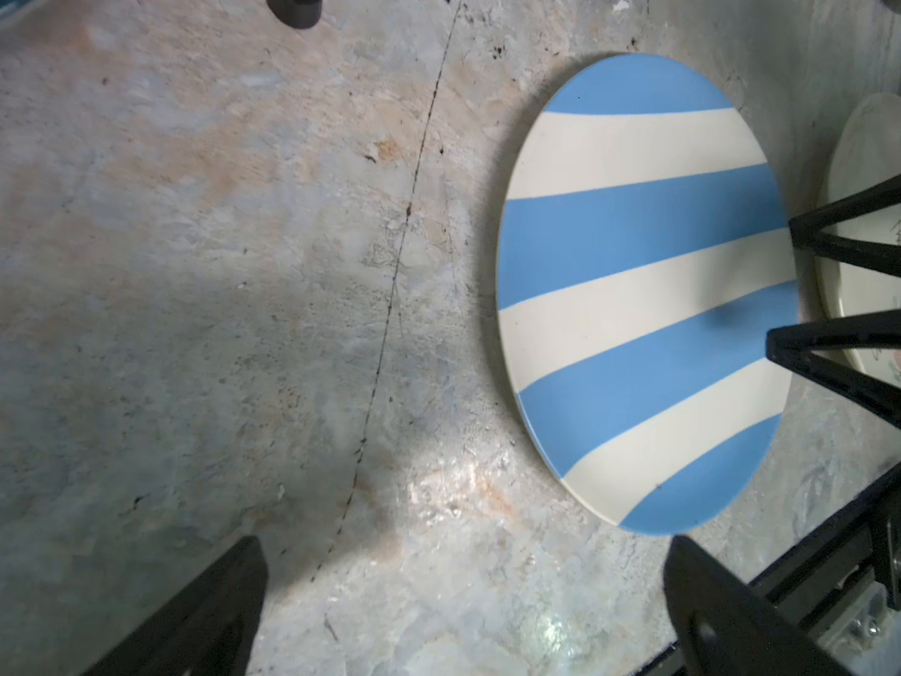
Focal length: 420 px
Sighting down the gripper, is the blue-and-white striped plate at (647, 284) within 4 centimeters of that line?
Nope
how far in front of the tool tip is the blue-and-white striped plate at (647, 284), along the approach
11.2 centimeters
